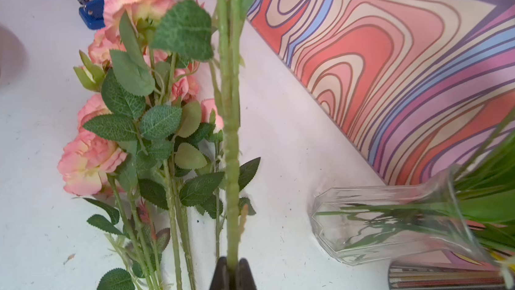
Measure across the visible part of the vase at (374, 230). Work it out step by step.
Actual span ~ 17.0 cm
Edges: (318, 240), (462, 216)
Span in pixels = sqrt((462 - 318)**2 + (240 - 216)**2) = 146 px
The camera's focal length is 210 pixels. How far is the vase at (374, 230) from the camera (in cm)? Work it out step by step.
Distance = focal length * actual span / span in pixels = 210 * 17.0 / 146 = 24.5 cm
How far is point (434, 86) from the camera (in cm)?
35.5
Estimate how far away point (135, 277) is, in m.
0.223
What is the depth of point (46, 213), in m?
0.209
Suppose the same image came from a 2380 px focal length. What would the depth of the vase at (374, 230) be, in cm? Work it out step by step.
Distance = focal length * actual span / span in pixels = 2380 * 17.0 / 146 = 277.1 cm
